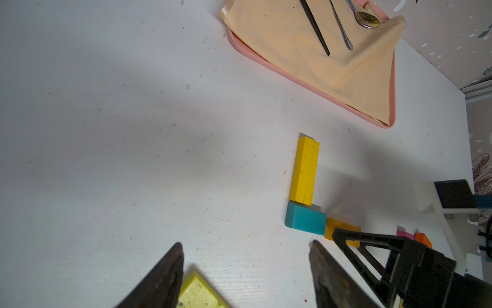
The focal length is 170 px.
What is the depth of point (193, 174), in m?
0.199
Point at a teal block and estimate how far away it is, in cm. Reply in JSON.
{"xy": [306, 219], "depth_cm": 23.5}
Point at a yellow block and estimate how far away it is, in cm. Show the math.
Pixel: (308, 148)
Edges: (300, 202), (310, 138)
Size in the image = √((310 − 300)² + (202 − 138)²) = 65 px
Real size ≈ 8.9 cm
Depth = focal length × real size / size in the image = 170 × 8.9 / 65 = 23.3 cm
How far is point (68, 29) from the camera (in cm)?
17.0
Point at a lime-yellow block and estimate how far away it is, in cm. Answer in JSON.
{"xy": [198, 295], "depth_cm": 17.4}
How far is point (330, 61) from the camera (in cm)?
30.9
